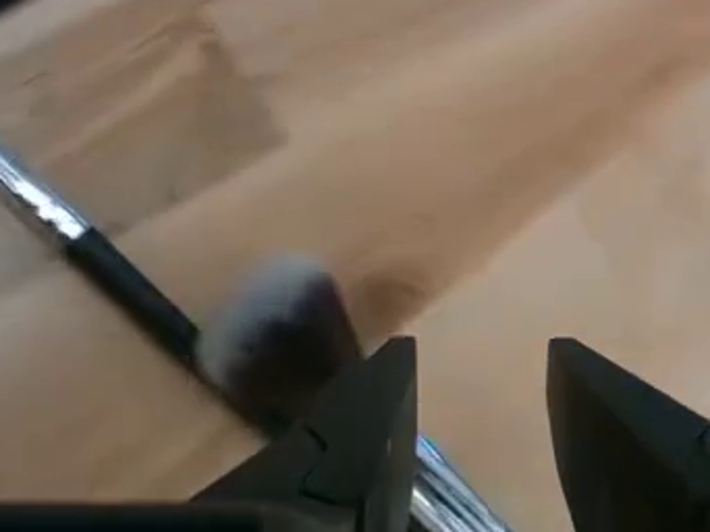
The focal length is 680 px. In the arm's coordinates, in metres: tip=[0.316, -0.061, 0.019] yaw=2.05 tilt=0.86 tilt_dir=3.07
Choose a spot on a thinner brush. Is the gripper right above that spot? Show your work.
Thinner brush: pixel (38, 204)
Where the gripper would land: (399, 396)
Error right in the picture ≈ -0.068 m
Error up in the picture ≈ 0.025 m
Picture right, in the arm's axes = (cos(yaw), sin(yaw)) = (cos(2.05), sin(2.05)) = (-0.461, 0.887)
Picture up, in the arm's axes = (-sin(yaw), cos(yaw)) = (-0.887, -0.461)
Move = error right · picture right + error up · picture up = -0.068 · (-0.461, 0.887) + 0.025 · (-0.887, -0.461) = (0.009, -0.072) m
Goal = tip + move = (0.316, -0.061) + (0.009, -0.072) = (0.325, -0.133) m
Distance to move = √(0.009² + (-0.072)²) = 0.073 m
Lined up (within 0.02 m)? 0.073 ≥ 0.02, so no
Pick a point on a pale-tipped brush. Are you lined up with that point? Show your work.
Pale-tipped brush: pixel (275, 335)
Where the gripper would land: (399, 396)
Error right in the picture ≈ -0.027 m
Error up in the picture ≈ 0.008 m
Picture right, in the arm's axes = (cos(yaw), sin(yaw)) = (cos(2.05), sin(2.05)) = (-0.461, 0.887)
Picture up, in the arm's axes = (-sin(yaw), cos(yaw)) = (-0.887, -0.461)
Move = error right · picture right + error up · picture up = -0.027 · (-0.461, 0.887) + 0.008 · (-0.887, -0.461) = (0.005, -0.028) m
Goal = tip + move = (0.316, -0.061) + (0.005, -0.028) = (0.321, -0.089) m
Distance to move = √(0.005² + (-0.028)²) = 0.028 m
Lined up (within 0.02 m)? 0.028 ≥ 0.02, so no
